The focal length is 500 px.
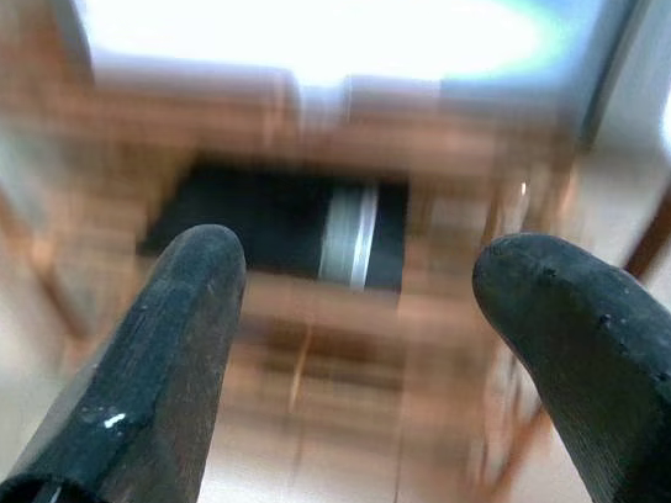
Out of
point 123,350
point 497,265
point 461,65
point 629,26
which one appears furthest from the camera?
point 461,65

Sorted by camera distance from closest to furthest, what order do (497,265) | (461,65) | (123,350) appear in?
(123,350)
(497,265)
(461,65)

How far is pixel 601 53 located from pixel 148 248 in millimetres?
385

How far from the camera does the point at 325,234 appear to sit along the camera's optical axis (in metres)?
0.422

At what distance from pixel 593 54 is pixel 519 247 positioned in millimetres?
267

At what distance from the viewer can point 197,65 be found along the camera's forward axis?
0.362m

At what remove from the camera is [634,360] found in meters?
0.062

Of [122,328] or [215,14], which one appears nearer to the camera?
[122,328]

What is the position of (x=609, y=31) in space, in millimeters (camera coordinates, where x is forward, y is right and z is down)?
(277, 156, -126)

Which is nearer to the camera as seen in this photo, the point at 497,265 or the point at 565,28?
the point at 497,265

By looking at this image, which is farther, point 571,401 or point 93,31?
point 93,31

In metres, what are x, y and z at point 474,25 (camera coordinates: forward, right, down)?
(0.323, 0.092, -0.150)

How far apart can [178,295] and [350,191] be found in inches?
15.34

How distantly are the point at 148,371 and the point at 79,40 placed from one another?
38.8 centimetres

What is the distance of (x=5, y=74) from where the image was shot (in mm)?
361

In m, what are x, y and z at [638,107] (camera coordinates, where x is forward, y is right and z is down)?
(0.275, 0.170, -0.081)

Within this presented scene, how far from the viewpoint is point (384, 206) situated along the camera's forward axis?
44.2cm

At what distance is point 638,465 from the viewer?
0.063 metres

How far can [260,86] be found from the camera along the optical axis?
345 mm

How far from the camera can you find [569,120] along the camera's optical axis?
31.0 cm

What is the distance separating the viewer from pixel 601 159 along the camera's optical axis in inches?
12.11

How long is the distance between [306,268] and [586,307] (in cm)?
35.6

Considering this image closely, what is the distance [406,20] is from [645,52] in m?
0.147
